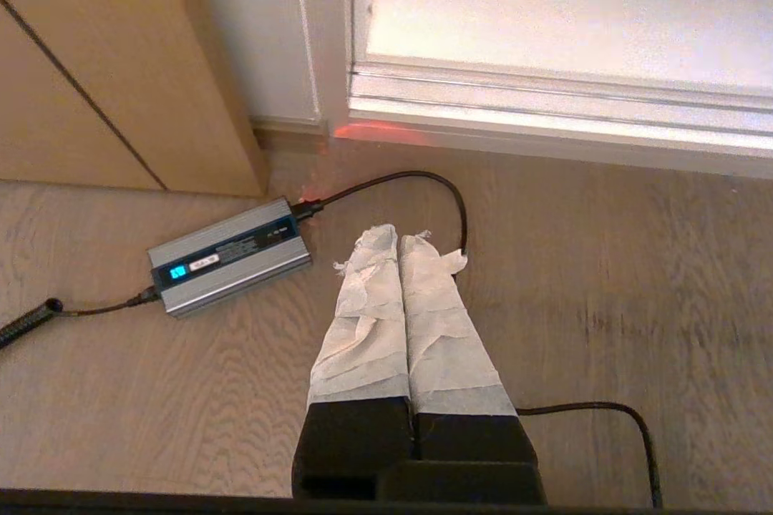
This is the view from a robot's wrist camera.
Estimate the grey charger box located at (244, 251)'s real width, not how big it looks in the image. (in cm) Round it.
11 centimeters.
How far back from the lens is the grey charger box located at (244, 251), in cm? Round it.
71 centimeters.
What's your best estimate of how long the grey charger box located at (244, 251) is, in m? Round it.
0.23 meters.
